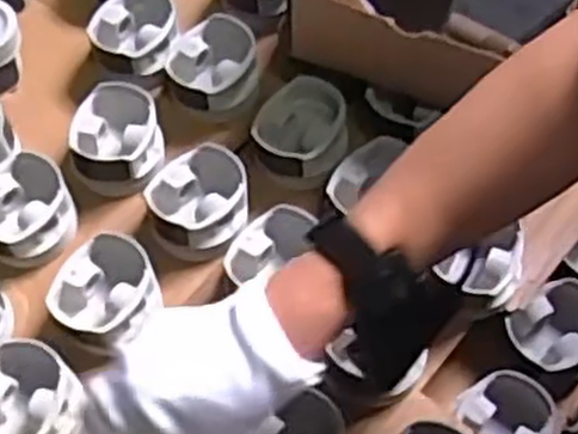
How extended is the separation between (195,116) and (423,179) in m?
0.338

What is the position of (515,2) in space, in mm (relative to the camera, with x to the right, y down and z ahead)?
(172, -163, 702)

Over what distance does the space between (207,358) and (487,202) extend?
16.6 cm

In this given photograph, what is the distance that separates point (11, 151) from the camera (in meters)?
0.712

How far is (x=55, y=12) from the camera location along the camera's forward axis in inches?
33.09

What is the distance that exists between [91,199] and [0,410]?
18.2cm

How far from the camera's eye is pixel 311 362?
1.553 feet

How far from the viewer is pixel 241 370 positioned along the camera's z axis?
470 mm

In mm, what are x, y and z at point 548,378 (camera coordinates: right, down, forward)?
(189, 118, 667)

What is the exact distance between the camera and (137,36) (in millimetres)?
760

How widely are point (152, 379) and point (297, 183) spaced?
0.285 m

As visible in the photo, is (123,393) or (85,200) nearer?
(123,393)

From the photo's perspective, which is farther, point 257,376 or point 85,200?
point 85,200

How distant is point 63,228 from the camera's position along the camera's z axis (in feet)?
2.257

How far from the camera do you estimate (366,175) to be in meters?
0.685

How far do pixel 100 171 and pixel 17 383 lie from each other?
6.71 inches

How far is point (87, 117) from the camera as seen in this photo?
72.2 cm

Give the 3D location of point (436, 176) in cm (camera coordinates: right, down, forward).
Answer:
(7.4, -2.0, 46.1)

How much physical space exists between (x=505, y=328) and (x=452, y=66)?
0.650ft

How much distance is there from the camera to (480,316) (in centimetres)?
66.2
